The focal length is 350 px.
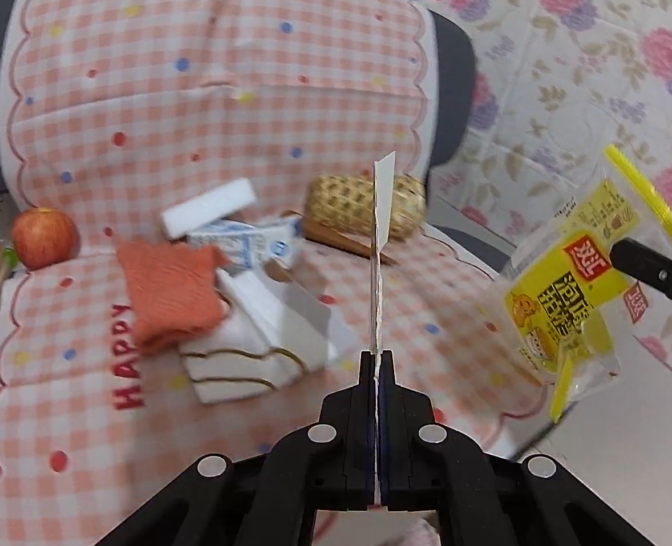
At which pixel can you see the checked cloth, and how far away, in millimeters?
[211, 76], 319 millimeters

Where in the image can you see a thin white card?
(381, 213)

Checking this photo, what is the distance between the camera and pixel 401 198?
418mm

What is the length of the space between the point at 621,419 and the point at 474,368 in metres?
0.586

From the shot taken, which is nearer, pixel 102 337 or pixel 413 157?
pixel 102 337

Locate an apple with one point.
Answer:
(45,237)

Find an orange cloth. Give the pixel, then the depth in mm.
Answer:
(171, 295), 248 mm

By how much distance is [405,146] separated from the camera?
48.8 centimetres

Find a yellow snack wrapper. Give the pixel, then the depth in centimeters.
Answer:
(579,287), 18.5 centimeters

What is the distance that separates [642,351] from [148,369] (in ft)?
2.552

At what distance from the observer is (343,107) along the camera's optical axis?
41.5 centimetres

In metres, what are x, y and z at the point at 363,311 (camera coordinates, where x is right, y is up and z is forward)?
(0.025, -0.035, 0.324)

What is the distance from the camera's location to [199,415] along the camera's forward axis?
193 mm

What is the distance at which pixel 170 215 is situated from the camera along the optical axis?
31.9 centimetres

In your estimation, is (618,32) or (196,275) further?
(618,32)

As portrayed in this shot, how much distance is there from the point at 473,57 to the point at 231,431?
608 mm

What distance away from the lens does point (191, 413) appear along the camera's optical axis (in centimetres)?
19.3

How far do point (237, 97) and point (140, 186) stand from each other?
14.4 centimetres

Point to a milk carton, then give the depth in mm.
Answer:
(251,244), 320 mm

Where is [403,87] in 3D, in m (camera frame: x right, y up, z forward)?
(0.088, 0.260, 0.439)

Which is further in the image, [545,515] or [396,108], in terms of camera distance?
[396,108]

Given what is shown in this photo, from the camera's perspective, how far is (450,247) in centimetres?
48.2

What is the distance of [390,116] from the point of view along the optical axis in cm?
45.3
